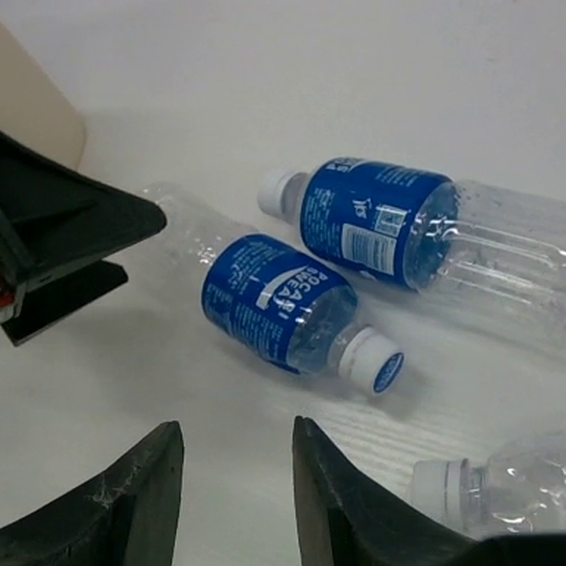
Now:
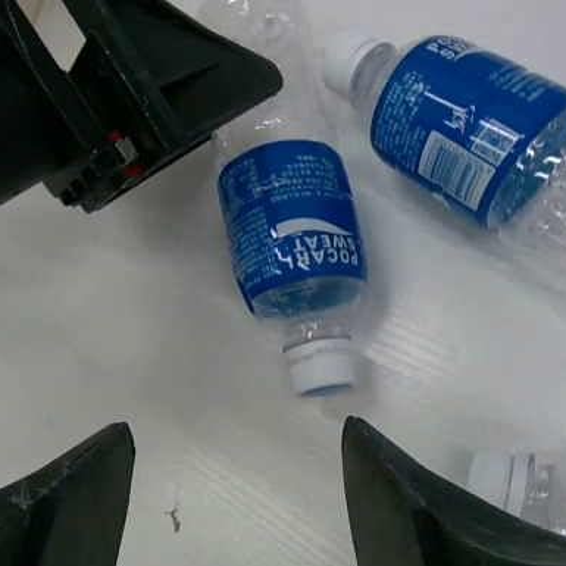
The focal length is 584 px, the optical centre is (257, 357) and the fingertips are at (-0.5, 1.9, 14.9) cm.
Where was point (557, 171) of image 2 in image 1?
[440, 229]
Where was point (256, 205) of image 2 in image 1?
[235, 305]
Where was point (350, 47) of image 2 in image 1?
[274, 180]
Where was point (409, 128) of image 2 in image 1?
[327, 226]
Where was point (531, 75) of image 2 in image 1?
[407, 170]
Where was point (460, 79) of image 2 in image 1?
[355, 183]
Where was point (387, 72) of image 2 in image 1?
[302, 191]
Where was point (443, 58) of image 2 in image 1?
[340, 172]
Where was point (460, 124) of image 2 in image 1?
[362, 213]
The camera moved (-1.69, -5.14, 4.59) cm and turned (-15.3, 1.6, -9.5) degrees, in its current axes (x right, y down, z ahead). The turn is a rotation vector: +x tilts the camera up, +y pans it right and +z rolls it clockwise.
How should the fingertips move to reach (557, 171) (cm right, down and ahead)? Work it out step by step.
Match in image 1: (440, 229)
Lens distortion: small
Corrected for the turn = (440, 229) rotated by (15.3, -1.6, 9.5) degrees = (472, 89)
Shift in x = 472 − 557 = -85 px
Pixels from centre = 472 − 257 = 215 px
Depth = (focal length × move right − pixels from centre × move ahead) / shift = (584 × (-1.69) − 215 × 4.59) / (-85) = (-986.96 − 986.85) / (-85) = -1973.81 / (-85) = 23.2 cm
Right of the camera ≈ 12.1 cm
Down from the camera ≈ -7.5 cm
From the fingertips = (right, down, depth) − fingertips = (12.1, -7.5, 23.2) − (-0.5, 1.9, 14.9) = (12.6, -9.4, 8.3) cm
Would the fingertips close on that exact spot? no
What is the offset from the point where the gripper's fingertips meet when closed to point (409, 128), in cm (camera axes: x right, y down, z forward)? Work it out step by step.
Match in image 1: (327, 226)
Lens distortion: small
Corrected for the turn = (327, 226) rotated by (15.3, -1.6, 9.5) degrees = (353, 63)
Shift in y = 63 − 128 = -65 px
Pixels from centre = 63 − 357 = -294 px
Depth = (focal length × move down − pixels from centre × move ahead) / shift = (584 × (-5.14) − (-294) × 4.59) / (-65) = (-3001.76 − (-1349.46)) / (-65) = -1652.3 / (-65) = 25.4 cm
Right of the camera = (x − centre x) × depth / focal length = (409 − 257) × 25.4 / 584 = 6.6 cm
Down from the camera = (y − centre y) × depth / focal length = (128 − 357) × 25.4 / 584 = -10.0 cm
From the fingertips = (right, down, depth) − fingertips = (6.6, -10.0, 25.4) − (-0.5, 1.9, 14.9) = (7.1, -11.9, 10.5) cm
Would the fingertips close on that exact spot? no
